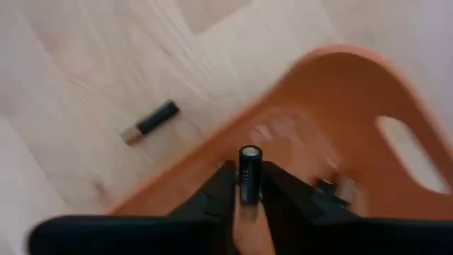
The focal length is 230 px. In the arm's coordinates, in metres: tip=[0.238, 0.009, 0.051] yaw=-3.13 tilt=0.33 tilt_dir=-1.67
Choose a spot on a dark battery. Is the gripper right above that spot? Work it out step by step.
Dark battery: at (249, 173)
Spot straight below the gripper: (250, 168)
Error right in the image ~ -0.002 m
Error up in the image ~ 0.001 m
Image right, in the arm's axes = (cos(yaw), sin(yaw)) = (cos(-3.13), sin(-3.13)) = (-1.000, -0.012)
Image up, in the arm's axes = (-sin(yaw), cos(yaw)) = (0.012, -1.000)
Move = error right * image right + error up * image up = -0.002 * (-1.000, -0.012) + 0.001 * (0.012, -1.000) = (0.002, -0.001) m
Goal = tip + move = (0.238, 0.009) + (0.002, -0.001) = (0.240, 0.008) m
Distance to move = sqrt(0.002**2 + (-0.001)**2) = 0.002 m
Lined up (within 0.02 m)? 0.002 < 0.02, so yes
